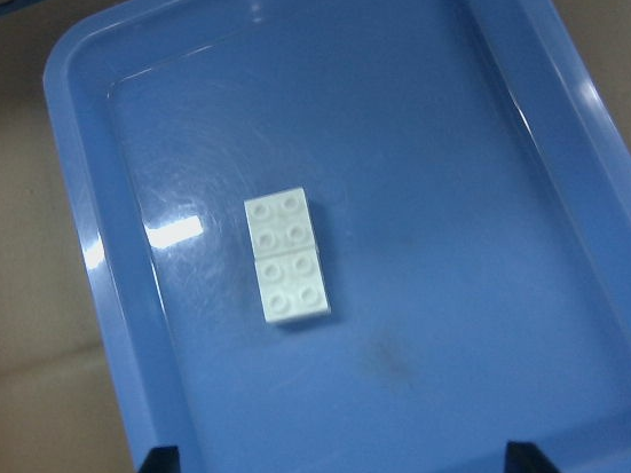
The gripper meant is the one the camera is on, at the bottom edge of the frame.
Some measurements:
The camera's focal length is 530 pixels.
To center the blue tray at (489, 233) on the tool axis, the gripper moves 3.3 inches to the right and 2.5 inches up.
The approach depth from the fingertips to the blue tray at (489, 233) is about 4.7 inches.
